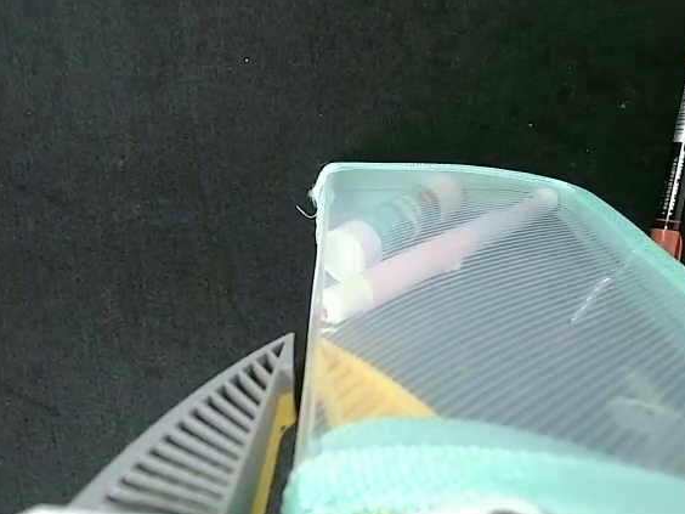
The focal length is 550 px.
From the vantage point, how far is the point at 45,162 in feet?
0.803

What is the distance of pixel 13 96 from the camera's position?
239 millimetres

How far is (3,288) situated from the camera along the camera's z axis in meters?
0.257

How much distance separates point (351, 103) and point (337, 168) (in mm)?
28

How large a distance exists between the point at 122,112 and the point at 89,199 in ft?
0.138

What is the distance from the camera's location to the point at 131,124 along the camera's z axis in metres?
0.241

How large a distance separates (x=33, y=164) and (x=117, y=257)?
5.4 centimetres

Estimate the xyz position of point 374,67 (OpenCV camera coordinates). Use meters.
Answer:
(0.014, -0.080, 0.235)

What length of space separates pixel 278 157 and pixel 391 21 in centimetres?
7.3

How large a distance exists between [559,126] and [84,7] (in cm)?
20.7

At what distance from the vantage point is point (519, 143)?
0.241 metres

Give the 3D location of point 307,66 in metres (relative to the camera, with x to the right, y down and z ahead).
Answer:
(-0.015, -0.081, 0.235)

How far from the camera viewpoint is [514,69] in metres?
0.236

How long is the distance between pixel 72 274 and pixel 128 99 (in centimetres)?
8.5

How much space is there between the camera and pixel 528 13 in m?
0.231

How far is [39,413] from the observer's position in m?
0.270

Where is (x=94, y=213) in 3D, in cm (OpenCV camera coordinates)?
(-11.3, -2.0, 24.9)

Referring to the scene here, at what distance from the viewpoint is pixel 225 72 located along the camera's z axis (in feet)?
0.775
